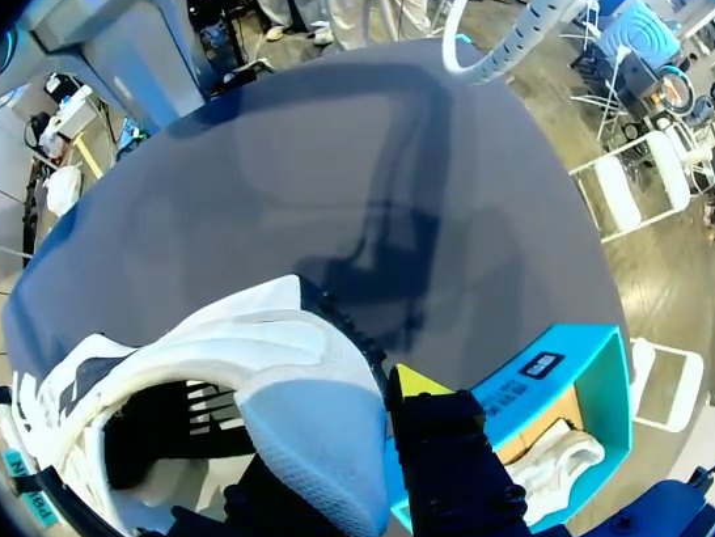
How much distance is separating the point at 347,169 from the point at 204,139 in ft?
0.85

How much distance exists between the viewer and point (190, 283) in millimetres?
355

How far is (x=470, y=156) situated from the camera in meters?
0.42

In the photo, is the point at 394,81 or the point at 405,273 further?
the point at 394,81

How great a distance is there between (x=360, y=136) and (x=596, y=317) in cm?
56.6

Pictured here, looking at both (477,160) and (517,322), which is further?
(477,160)

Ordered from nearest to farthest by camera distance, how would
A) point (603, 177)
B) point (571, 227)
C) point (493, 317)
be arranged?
1. point (493, 317)
2. point (571, 227)
3. point (603, 177)

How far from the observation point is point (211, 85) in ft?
2.38

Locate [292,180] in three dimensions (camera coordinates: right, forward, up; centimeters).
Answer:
(-9.7, 38.6, 12.9)

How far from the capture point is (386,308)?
372 mm

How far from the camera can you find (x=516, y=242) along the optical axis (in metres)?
0.40

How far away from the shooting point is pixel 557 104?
144.7 cm

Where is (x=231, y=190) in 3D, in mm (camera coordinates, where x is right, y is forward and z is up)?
(-193, 378, 116)

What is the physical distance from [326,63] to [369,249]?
377 mm

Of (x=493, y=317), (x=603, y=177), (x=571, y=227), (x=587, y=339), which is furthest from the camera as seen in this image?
(x=603, y=177)

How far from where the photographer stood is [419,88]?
1.412 feet

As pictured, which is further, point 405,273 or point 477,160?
point 477,160

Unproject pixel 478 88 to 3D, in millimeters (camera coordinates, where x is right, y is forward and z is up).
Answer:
(245, 444, 373)

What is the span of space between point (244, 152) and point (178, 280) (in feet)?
0.73

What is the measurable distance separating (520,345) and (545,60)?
9.004 ft

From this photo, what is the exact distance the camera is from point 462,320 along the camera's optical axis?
377 millimetres

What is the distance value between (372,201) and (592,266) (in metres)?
0.46

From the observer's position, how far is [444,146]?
0.41 m
